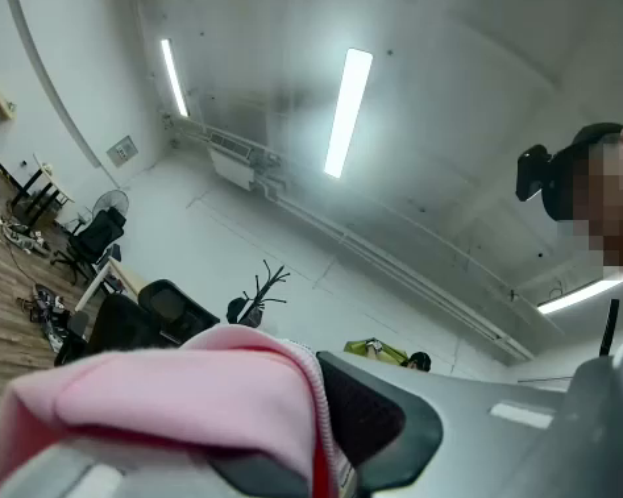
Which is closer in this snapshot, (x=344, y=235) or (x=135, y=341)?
(x=135, y=341)

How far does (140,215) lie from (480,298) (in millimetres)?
6189

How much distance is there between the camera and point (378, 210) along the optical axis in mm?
2926

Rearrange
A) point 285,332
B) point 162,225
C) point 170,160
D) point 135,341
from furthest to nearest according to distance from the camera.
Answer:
point 170,160
point 162,225
point 285,332
point 135,341

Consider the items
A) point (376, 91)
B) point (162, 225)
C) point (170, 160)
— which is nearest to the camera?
point (376, 91)

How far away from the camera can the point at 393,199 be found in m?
2.886

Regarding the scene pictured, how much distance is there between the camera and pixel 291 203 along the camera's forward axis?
2781mm

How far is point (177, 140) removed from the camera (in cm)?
388.3

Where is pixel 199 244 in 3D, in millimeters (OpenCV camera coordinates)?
(-1803, -83, 2949)

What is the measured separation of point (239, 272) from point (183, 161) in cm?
316.4

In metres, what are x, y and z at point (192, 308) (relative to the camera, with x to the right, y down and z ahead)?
(-0.458, 0.229, 0.679)

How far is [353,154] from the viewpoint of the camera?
266.3cm

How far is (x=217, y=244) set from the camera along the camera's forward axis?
9.814ft

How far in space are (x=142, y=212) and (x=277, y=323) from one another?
3293mm

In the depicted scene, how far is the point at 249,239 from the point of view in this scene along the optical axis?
3104 mm

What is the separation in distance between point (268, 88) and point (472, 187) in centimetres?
288.9

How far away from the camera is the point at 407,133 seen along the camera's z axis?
2061 millimetres

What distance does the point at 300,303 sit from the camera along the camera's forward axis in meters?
2.696

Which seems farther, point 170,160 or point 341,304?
point 170,160

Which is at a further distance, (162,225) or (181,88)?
(162,225)

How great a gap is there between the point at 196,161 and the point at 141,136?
1.364 metres

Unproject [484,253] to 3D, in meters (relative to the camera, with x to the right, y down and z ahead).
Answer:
(2.752, 0.054, 2.577)

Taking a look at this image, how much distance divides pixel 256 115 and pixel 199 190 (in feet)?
5.802
